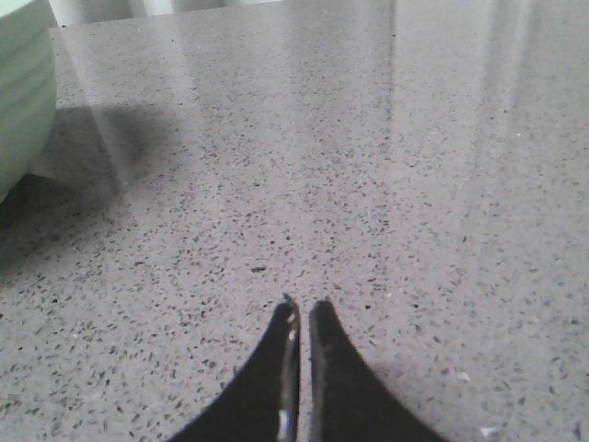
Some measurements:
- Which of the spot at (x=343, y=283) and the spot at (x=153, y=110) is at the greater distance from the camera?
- The spot at (x=153, y=110) sits farther back.
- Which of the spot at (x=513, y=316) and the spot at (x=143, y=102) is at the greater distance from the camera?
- The spot at (x=143, y=102) sits farther back.
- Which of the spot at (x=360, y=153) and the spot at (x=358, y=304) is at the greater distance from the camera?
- The spot at (x=360, y=153) sits farther back.
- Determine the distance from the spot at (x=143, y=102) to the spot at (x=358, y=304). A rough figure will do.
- Somewhere around 0.26 m.
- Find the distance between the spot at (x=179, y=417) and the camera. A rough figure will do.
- Estimated at 0.14 m.
